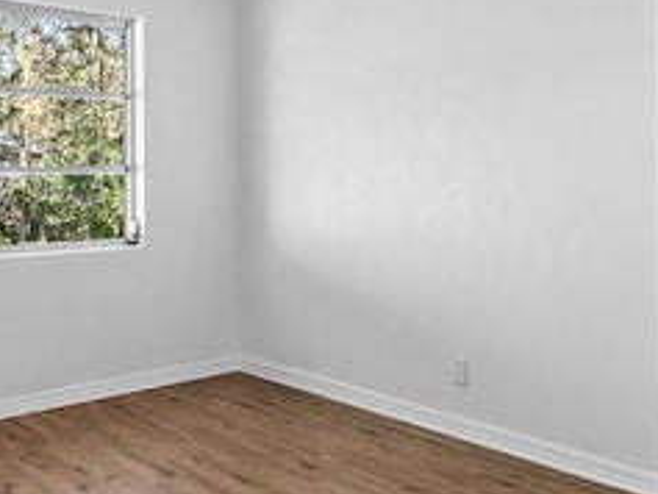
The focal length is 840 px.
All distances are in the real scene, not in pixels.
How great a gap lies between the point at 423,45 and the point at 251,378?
96.1 inches

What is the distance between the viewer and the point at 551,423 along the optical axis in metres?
3.89

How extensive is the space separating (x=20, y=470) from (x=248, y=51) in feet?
9.65

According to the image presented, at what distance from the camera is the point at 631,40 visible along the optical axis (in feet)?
11.2

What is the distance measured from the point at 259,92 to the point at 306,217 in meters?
0.94

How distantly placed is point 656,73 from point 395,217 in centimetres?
169

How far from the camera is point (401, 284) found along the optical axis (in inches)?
181

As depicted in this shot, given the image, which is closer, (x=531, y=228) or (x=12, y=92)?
(x=531, y=228)

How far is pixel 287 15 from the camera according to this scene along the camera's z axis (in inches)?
204

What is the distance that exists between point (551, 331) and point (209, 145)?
267 cm

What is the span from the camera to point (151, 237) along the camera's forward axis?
5267 millimetres

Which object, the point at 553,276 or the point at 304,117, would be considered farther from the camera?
the point at 304,117

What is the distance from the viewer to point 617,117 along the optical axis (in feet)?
11.5

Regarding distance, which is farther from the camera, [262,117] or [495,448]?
[262,117]

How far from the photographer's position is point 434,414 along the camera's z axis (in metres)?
4.44

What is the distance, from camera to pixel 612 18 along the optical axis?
11.4 feet

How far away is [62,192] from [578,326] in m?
3.08

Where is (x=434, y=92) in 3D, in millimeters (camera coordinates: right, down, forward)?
(558, -821, 4328)

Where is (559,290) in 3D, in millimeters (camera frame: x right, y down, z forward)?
(1055, 185, 3813)

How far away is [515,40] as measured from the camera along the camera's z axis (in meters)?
3.89

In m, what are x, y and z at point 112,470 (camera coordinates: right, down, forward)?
(-0.97, 0.99, 3.89)
